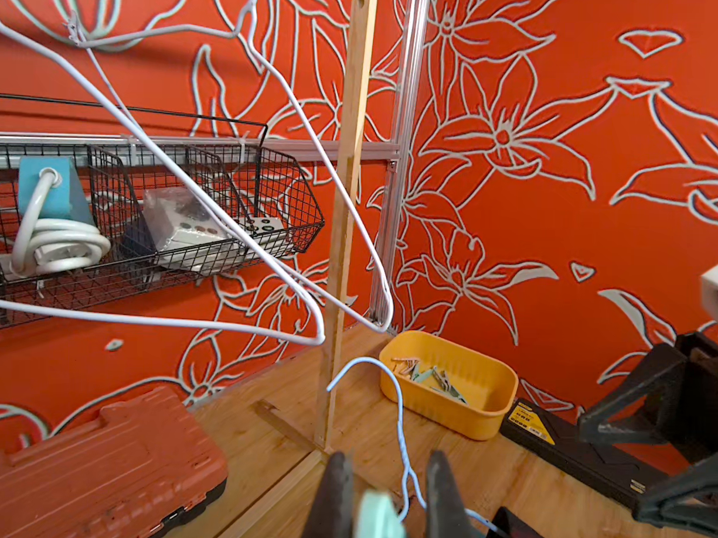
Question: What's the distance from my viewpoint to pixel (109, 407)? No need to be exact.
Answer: Pixel (109, 407) sits about 61 cm away.

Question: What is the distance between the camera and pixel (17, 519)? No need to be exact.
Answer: Pixel (17, 519) sits about 46 cm away.

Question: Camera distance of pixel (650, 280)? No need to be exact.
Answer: Its depth is about 64 cm.

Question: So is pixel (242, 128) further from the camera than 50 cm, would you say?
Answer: Yes

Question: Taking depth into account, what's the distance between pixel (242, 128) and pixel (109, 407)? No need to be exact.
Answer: Best guess: 43 cm.

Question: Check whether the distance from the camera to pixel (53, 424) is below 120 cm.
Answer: Yes

